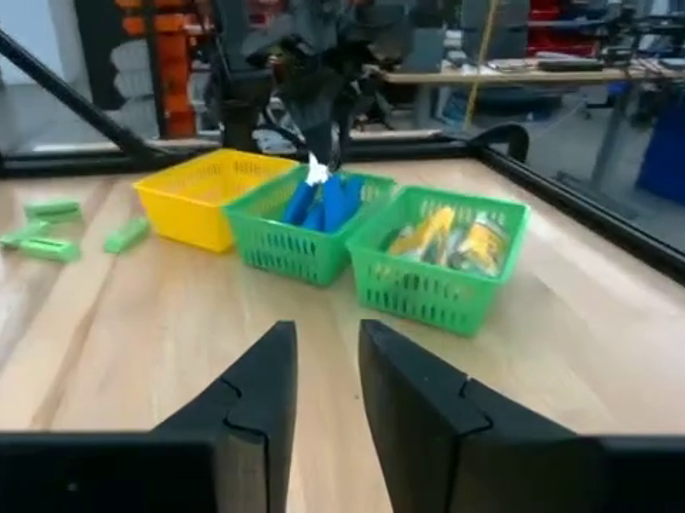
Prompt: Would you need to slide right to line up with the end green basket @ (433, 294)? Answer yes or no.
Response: yes

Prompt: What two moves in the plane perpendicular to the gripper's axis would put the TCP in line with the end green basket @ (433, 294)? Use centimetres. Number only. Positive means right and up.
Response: 9.5, -8.1

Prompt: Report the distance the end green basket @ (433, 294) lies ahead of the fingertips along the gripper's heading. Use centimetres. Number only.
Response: 20.0

